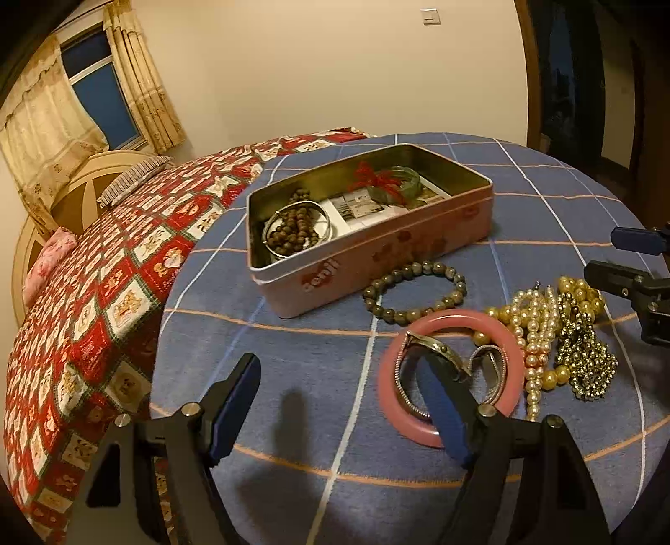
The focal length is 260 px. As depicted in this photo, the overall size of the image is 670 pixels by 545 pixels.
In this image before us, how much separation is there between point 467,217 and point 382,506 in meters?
0.194

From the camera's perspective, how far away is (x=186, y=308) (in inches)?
8.16

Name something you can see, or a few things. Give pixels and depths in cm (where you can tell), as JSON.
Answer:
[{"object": "brown bead bracelet", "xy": [292, 228]}, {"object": "open pink tin", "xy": [377, 247], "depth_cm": 16.9}, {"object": "red patterned quilt", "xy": [104, 273]}, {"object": "grey bead bracelet", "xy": [414, 291]}, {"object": "pink bangle", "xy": [514, 374]}, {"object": "wristwatch", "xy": [435, 350], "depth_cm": 11.1}]

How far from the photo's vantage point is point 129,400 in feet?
0.904

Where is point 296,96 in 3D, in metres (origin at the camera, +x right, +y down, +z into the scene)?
(-0.280, -1.310, 1.378)

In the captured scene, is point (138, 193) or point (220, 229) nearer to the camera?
point (220, 229)

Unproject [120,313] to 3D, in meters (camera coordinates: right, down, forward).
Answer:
(-0.311, 0.035, 0.270)

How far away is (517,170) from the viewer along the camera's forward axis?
10.47 inches

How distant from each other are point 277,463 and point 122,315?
0.322 metres

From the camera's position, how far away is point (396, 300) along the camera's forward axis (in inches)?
6.86

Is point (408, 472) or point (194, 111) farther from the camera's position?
point (194, 111)

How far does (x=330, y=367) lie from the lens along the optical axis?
0.487 feet

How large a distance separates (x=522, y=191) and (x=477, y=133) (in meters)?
1.172

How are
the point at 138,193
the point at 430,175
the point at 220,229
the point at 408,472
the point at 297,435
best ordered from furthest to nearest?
the point at 138,193 > the point at 220,229 > the point at 430,175 > the point at 297,435 > the point at 408,472

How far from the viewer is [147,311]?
0.281 m

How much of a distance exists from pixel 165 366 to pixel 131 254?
332 mm

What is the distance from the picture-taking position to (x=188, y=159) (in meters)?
1.857

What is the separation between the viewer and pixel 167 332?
0.190m
